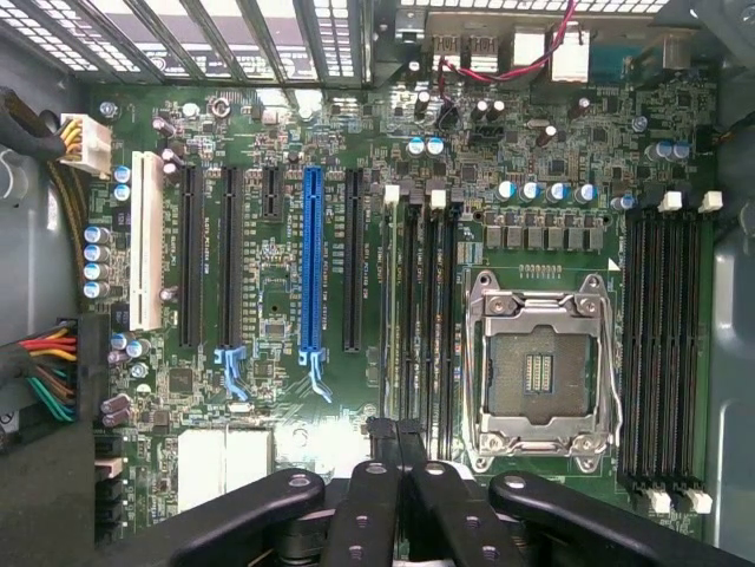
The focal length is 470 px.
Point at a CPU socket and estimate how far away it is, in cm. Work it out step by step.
Location: (540, 395)
Edge pixels: (540, 455), (544, 292)
Size in pixels = √((544 - 540)² + (455 - 292)²) = 163 px
Real size ≈ 8.3 cm
Distance = focal length · real size / size in pixels = 470 · 8.3 / 163 = 23.9 cm
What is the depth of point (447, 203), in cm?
22.8
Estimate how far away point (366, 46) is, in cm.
19.5
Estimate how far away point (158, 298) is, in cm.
23.2
